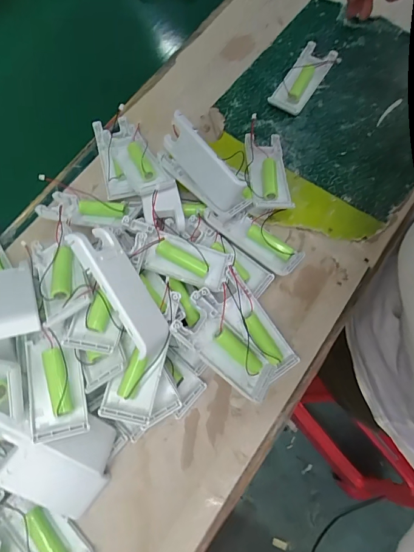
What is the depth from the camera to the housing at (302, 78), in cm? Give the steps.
Edges: (334, 50), (288, 113)
Physical size across the line of sight: about 9.2 cm
Size in the image = sqrt((334 - 288)^2 + (113 - 50)^2) = 78 px
Focal length: about 370 px
Depth = focal length * physical size / size in the image = 370 * 9.2 / 78 = 43.6 cm
